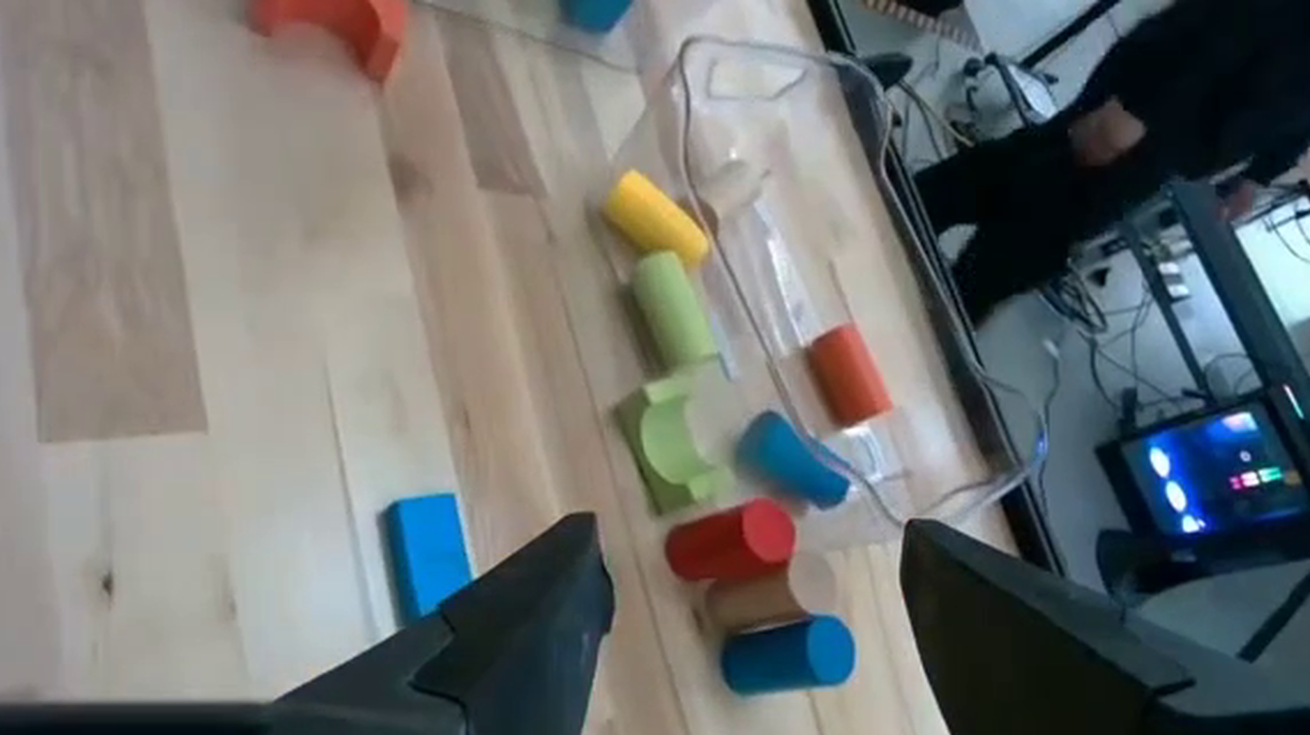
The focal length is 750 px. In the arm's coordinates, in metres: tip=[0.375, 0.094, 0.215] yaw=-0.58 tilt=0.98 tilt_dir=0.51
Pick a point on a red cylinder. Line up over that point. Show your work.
Red cylinder: pixel (727, 542)
Going straight down, the gripper lands at: (381, 694)
Error right in the image: about 0.126 m
Error up in the image: about 0.070 m
Image right, in the arm's axes = (cos(yaw), sin(yaw)) = (cos(-0.58), sin(-0.58)) = (0.836, -0.548)
Image up, in the arm's axes = (-sin(yaw), cos(yaw)) = (0.548, 0.836)
Move = error right * image right + error up * image up = 0.126 * (0.836, -0.548) + 0.070 * (0.548, 0.836) = (0.144, -0.011) m
Goal = tip + move = (0.375, 0.094) + (0.144, -0.011) = (0.519, 0.083) m
Distance to move = sqrt(0.144^2 + (-0.011)^2) = 0.144 m
Lined up already (within 0.02 m)? 0.144 >= 0.02, so no
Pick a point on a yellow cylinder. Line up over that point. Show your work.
Yellow cylinder: pixel (651, 217)
Going straight down, the gripper lands at: (381, 694)
Error right in the image: about 0.086 m
Error up in the image: about 0.244 m
Image right, in the arm's axes = (cos(yaw), sin(yaw)) = (cos(-0.58), sin(-0.58)) = (0.836, -0.548)
Image up, in the arm's axes = (-sin(yaw), cos(yaw)) = (0.548, 0.836)
Move = error right * image right + error up * image up = 0.086 * (0.836, -0.548) + 0.244 * (0.548, 0.836) = (0.206, 0.157) m
Goal = tip + move = (0.375, 0.094) + (0.206, 0.157) = (0.581, 0.251) m
Distance to move = sqrt(0.206^2 + 0.157^2) = 0.259 m
Lined up already (within 0.02 m)? 0.259 >= 0.02, so no
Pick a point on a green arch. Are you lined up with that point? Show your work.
Green arch: pixel (669, 438)
Going straight down, the gripper lands at: (381, 694)
Error right in the image: about 0.113 m
Error up in the image: about 0.128 m
Image right, in the arm's axes = (cos(yaw), sin(yaw)) = (cos(-0.58), sin(-0.58)) = (0.836, -0.548)
Image up, in the arm's axes = (-sin(yaw), cos(yaw)) = (0.548, 0.836)
Move = error right * image right + error up * image up = 0.113 * (0.836, -0.548) + 0.128 * (0.548, 0.836) = (0.165, 0.045) m
Goal = tip + move = (0.375, 0.094) + (0.165, 0.045) = (0.540, 0.139) m
Distance to move = sqrt(0.165^2 + 0.045^2) = 0.171 m
Lined up (within 0.02 m)? 0.171 >= 0.02, so no
